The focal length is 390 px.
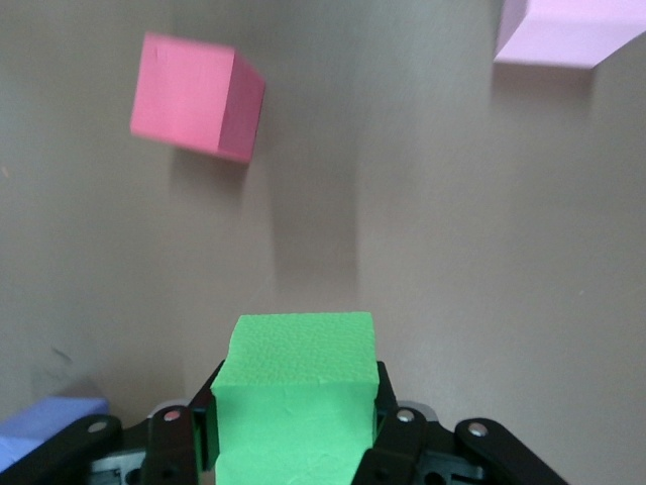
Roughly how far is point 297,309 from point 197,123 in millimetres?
148

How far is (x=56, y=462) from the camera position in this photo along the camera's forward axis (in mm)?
93

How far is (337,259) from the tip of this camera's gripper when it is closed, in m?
0.138

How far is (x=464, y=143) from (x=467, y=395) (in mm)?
180

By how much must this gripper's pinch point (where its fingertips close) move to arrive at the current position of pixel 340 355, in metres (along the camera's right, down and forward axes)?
(0.015, -0.024, -0.026)

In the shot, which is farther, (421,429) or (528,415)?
(528,415)

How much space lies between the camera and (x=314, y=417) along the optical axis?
12.6 centimetres

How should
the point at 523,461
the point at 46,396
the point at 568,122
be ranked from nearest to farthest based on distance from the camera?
the point at 523,461 → the point at 568,122 → the point at 46,396

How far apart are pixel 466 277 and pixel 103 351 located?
0.299 m

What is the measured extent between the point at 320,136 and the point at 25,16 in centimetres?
25.9

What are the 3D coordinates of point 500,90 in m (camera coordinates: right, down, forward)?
(0.118, -0.106, 0.263)

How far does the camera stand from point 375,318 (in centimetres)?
28.9

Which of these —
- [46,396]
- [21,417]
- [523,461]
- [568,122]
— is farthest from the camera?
[46,396]

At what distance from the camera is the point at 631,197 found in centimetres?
25.7

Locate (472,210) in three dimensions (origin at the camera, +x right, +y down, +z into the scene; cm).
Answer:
(10.2, -2.5, 27.2)

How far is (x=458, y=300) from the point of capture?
0.279 meters

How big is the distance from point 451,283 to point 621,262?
0.112 metres

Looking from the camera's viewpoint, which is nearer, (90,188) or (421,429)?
(421,429)

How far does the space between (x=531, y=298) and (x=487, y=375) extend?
63mm

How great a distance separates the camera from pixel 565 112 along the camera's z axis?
0.847 ft

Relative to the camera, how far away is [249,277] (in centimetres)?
30.2

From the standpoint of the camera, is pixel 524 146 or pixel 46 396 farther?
pixel 46 396

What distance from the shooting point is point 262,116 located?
290 mm

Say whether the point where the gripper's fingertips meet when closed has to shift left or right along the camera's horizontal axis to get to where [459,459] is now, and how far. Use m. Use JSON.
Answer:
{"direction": "right", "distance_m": 0.046}

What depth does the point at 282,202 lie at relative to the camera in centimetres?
29.3

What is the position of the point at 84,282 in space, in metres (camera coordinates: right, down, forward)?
(-0.202, 0.030, 0.325)

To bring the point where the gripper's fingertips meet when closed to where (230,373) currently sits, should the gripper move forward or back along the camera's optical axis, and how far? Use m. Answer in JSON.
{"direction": "back", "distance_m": 0.034}
